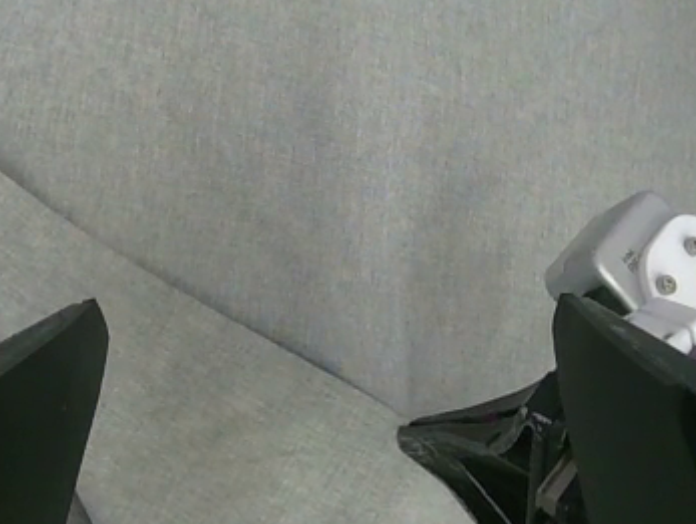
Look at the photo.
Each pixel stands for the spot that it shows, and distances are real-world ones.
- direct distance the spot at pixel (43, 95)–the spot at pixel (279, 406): 179 mm
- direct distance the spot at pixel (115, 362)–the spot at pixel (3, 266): 63 mm
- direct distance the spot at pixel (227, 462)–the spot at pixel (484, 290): 167 mm
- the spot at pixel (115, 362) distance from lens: 347 mm
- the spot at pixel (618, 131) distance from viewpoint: 493 mm
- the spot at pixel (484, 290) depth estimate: 436 mm
